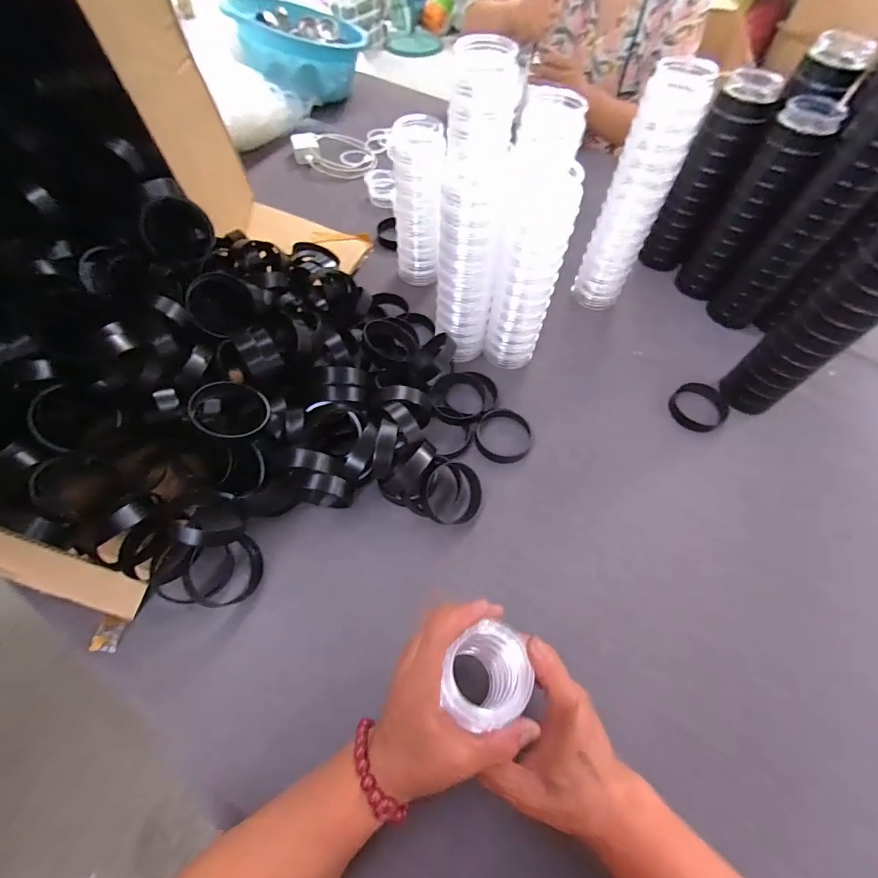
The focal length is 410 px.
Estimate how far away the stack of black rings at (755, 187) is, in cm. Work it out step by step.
Edge pixels: (823, 97), (697, 299)
Actual size ≈ 33.0 cm
Size in the image = √((823 - 697)² + (299 - 97)²) = 238 px
Distance = focal length · actual size / size in the image = 410 · 33.0 / 238 = 56.8 cm
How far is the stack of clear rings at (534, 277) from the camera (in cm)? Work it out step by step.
Edge pixels: (575, 160), (513, 369)
Actual size ≈ 25.9 cm
Size in the image = √((575 - 513)² + (369 - 160)²) = 218 px
Distance = focal length · actual size / size in the image = 410 · 25.9 / 218 = 48.7 cm
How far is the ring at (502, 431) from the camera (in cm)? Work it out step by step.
Edge pixels: (473, 436), (532, 436)
Actual size ≈ 7.3 cm
Size in the image = 532 - 473 = 59 px
Distance = focal length · actual size / size in the image = 410 · 7.3 / 59 = 50.7 cm
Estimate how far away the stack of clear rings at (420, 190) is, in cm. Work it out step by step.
Edge pixels: (417, 114), (417, 287)
Actual size ≈ 24.6 cm
Size in the image = 287 - 114 = 173 px
Distance = focal length · actual size / size in the image = 410 · 24.6 / 173 = 58.3 cm
